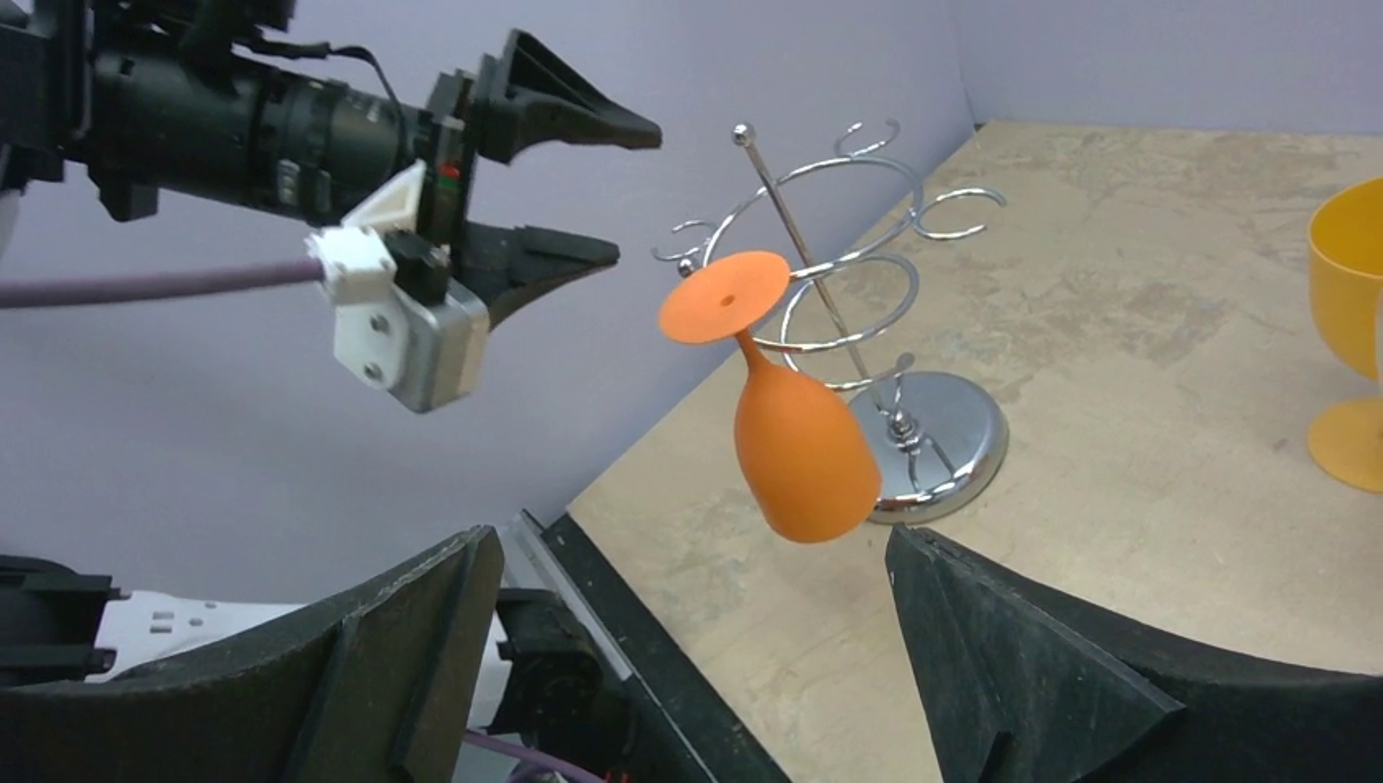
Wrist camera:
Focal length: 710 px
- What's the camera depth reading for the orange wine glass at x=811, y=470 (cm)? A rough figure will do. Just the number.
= 42
